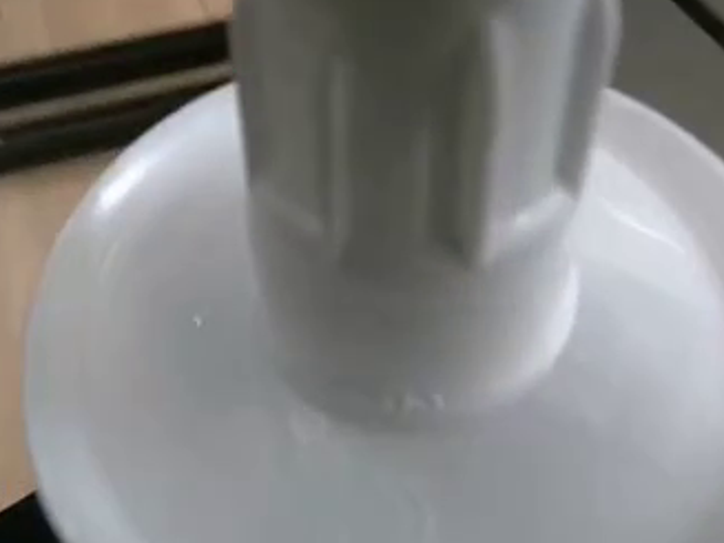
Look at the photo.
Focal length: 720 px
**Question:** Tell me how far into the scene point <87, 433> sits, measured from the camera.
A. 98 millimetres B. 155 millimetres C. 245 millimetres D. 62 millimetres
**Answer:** D. 62 millimetres

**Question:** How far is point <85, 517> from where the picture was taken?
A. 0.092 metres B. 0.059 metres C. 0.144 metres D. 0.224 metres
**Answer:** B. 0.059 metres

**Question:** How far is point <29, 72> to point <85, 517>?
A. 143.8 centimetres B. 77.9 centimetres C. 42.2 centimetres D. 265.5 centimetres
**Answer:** C. 42.2 centimetres

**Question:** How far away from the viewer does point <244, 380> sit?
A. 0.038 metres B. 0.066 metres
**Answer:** B. 0.066 metres

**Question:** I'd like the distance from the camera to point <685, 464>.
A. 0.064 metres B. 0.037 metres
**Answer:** A. 0.064 metres

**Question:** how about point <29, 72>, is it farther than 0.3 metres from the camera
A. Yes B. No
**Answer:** A. Yes

